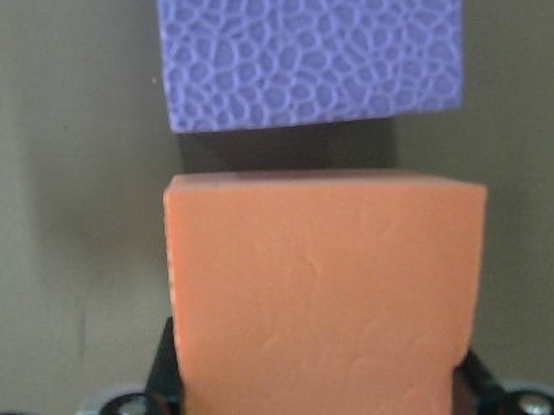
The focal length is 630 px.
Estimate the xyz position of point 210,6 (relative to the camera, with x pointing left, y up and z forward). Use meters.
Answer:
(0.012, 0.038, 0.117)

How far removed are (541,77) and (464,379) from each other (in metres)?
0.112

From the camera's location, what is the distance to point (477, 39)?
19.0cm

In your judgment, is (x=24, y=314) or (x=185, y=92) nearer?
(x=185, y=92)

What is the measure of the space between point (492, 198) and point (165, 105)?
0.105 m

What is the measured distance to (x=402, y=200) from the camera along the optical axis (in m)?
0.124

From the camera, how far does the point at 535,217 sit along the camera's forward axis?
0.664 feet

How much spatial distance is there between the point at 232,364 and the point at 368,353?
0.091 feet

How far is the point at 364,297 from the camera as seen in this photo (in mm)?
127

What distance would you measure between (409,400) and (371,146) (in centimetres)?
8.4

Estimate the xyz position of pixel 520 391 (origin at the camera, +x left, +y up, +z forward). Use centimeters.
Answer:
(-4.4, -3.3, 11.4)

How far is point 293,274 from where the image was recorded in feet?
0.410

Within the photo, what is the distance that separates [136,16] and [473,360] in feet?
0.409

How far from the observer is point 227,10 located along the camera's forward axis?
0.117m

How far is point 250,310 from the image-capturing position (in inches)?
4.96

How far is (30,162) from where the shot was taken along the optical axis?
17.8 centimetres

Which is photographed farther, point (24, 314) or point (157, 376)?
point (24, 314)

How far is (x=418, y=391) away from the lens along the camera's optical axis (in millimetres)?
131

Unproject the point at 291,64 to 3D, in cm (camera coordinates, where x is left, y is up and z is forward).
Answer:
(-0.3, 2.8, 12.1)

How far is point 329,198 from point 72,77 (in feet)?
0.306

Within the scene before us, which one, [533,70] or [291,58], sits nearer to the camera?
[291,58]
